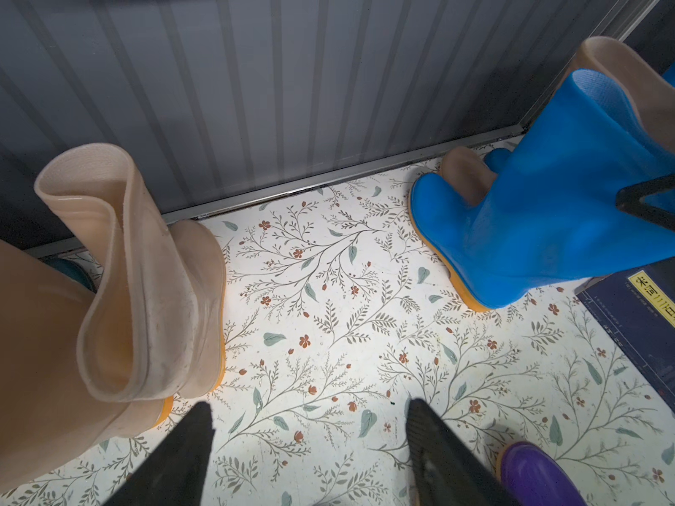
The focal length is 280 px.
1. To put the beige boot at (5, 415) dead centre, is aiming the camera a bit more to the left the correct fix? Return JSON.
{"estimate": "yes"}
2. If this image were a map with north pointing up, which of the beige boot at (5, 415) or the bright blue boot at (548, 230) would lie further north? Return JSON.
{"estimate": "the bright blue boot"}
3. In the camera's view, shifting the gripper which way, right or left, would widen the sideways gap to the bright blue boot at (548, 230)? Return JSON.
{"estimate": "left"}
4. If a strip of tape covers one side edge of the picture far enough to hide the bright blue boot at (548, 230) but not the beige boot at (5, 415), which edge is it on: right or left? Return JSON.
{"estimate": "right"}
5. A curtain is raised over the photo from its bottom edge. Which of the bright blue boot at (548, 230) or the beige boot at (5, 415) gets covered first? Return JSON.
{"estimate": "the beige boot"}
